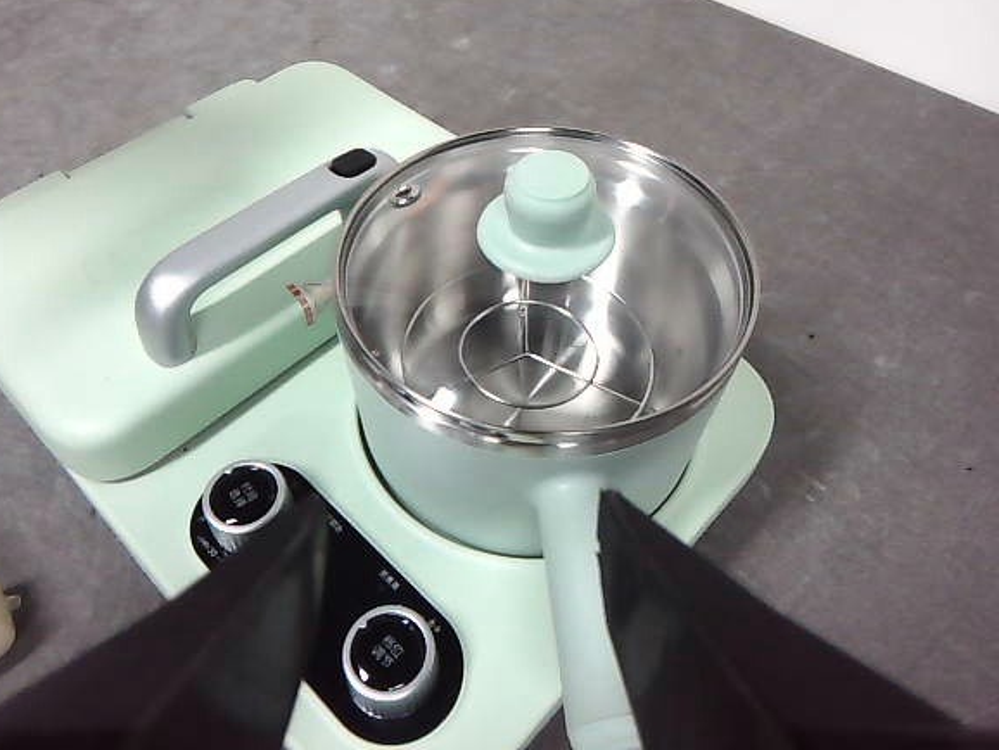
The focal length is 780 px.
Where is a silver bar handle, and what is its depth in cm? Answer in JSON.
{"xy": [201, 261], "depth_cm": 31.8}
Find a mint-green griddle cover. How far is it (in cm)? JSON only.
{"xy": [37, 284], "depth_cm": 36.0}
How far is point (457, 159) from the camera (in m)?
0.331
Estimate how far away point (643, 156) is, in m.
0.320
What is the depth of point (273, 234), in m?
0.330
